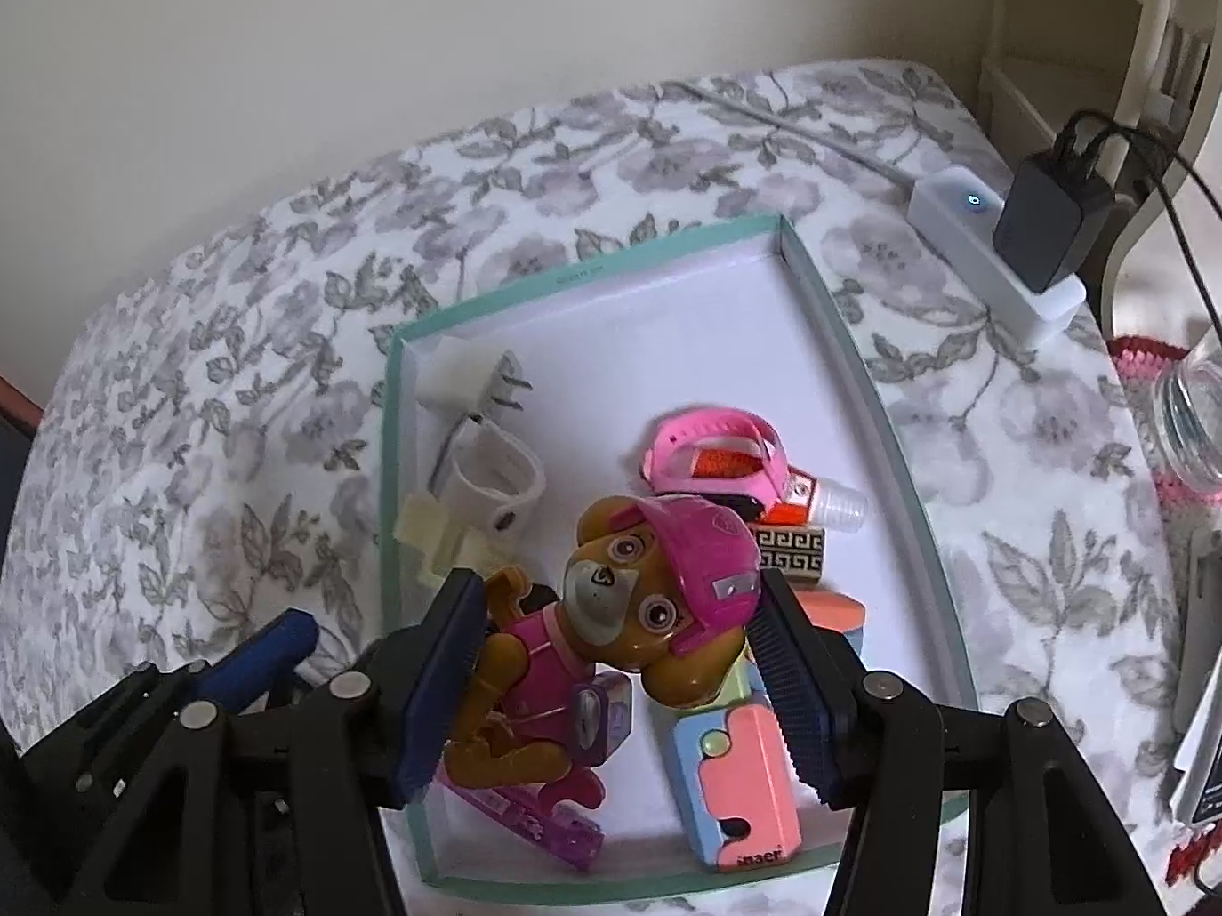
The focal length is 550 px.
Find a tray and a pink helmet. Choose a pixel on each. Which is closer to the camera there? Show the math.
Tray: at (715, 316), depth: about 28.0 cm
Pink helmet: at (715, 560), depth: about 9.4 cm
Compare the depths: 9.4 < 28.0
Closer: pink helmet
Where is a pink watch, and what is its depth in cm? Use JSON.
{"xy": [700, 423], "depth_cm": 23.8}
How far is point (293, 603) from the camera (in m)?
0.271
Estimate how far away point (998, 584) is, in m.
0.188
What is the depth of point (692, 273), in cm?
29.4
